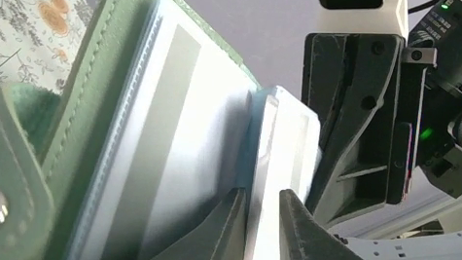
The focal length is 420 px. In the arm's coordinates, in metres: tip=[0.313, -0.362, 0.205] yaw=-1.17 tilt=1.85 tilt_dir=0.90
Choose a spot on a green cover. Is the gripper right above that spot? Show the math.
Green cover: at (24, 149)
Spot straight below the gripper: (262, 194)
Offset right in the picture ≈ -0.055 m
Offset up in the picture ≈ -0.057 m, after correcting for the viewing angle (in raw pixels, the point is above the landing spot)
Picture right, in the arm's axes = (cos(yaw), sin(yaw)) = (cos(-1.17), sin(-1.17)) = (0.390, -0.921)
Picture up, in the arm's axes = (-sin(yaw), cos(yaw)) = (0.921, 0.390)
Move = offset right · picture right + offset up · picture up = -0.055 · (0.390, -0.921) + (-0.057) · (0.921, 0.390) = (-0.074, 0.028) m
Target = tip + move = (0.313, -0.362) + (-0.074, 0.028) = (0.239, -0.334) m
Length of the move = √((-0.074)² + 0.028²) = 0.079 m
Lined up (within 0.02 m)? 0.079 ≥ 0.02, so no
